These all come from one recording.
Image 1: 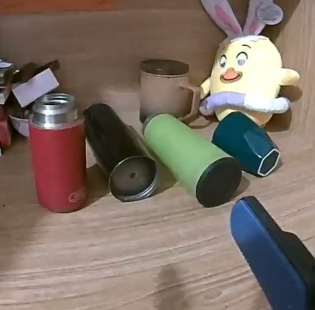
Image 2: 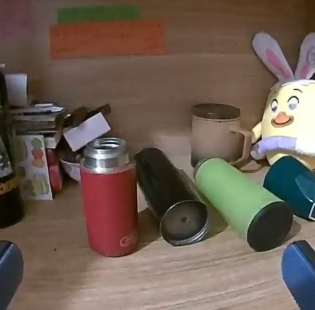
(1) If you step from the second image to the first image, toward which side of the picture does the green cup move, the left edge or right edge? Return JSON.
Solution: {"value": "left edge"}
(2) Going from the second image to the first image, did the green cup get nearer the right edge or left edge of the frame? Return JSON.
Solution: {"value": "left edge"}
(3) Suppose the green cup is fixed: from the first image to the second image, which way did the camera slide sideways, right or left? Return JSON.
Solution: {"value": "left"}
